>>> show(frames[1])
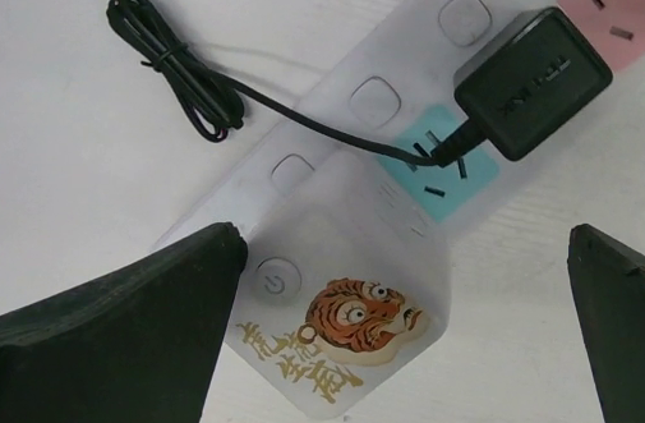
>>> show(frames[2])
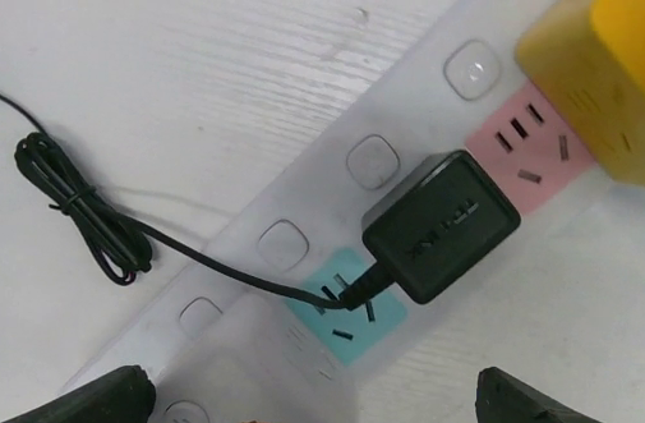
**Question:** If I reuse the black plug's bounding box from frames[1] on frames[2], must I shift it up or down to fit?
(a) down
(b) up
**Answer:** (a)

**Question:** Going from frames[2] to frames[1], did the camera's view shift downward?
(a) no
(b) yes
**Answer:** (b)

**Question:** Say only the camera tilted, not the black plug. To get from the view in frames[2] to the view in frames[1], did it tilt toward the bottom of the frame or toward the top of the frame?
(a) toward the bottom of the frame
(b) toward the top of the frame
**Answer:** (a)

